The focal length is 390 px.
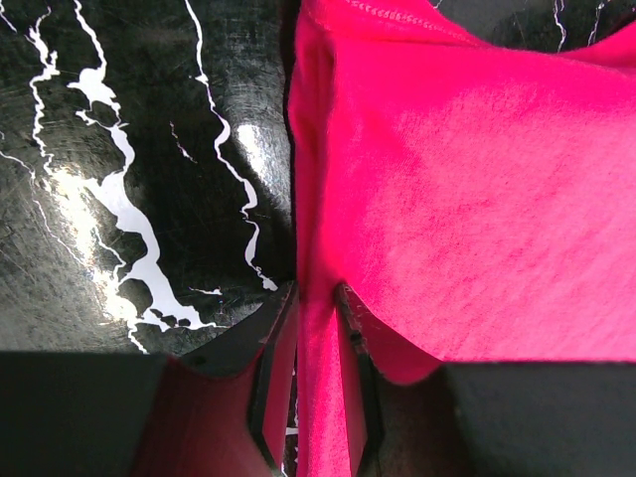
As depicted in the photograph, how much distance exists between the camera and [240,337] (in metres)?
0.091

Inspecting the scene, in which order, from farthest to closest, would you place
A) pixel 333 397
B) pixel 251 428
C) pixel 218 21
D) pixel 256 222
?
pixel 333 397
pixel 256 222
pixel 218 21
pixel 251 428

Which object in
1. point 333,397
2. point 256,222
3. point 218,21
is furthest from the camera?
point 333,397

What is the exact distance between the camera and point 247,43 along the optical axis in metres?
0.115

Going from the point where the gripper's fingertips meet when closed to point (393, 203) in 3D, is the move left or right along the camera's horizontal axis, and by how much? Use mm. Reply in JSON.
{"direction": "right", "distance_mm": 28}

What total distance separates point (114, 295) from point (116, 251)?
1.6 centimetres

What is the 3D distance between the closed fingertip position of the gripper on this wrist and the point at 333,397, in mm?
45

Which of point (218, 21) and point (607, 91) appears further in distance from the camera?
point (607, 91)

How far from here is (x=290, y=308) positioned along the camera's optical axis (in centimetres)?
12.7

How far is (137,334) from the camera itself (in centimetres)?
13.6

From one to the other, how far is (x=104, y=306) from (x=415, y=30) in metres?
0.138

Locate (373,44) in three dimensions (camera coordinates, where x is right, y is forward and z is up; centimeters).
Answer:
(1.7, 12.0, 6.2)

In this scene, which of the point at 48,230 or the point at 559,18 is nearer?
the point at 48,230

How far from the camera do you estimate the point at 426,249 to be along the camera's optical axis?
150 mm

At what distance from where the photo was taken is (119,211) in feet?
0.390

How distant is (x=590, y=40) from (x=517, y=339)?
13.5 centimetres

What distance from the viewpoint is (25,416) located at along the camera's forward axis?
32mm

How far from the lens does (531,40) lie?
14.9 cm

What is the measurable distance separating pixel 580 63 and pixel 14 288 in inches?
8.04

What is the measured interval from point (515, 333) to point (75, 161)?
0.628 feet

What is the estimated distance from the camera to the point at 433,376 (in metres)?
0.041

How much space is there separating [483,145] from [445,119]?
0.062 feet

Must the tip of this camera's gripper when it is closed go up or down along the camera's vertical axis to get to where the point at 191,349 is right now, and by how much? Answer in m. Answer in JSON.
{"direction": "down", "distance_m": 0.021}

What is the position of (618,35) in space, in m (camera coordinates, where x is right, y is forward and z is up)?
(0.121, 0.155, 0.084)

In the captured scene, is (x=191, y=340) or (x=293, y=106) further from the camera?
(x=191, y=340)

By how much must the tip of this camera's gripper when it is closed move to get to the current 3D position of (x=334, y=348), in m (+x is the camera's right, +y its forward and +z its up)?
(0.008, 0.001, -0.022)

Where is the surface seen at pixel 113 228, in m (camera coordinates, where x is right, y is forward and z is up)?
(-0.064, 0.120, 0.004)
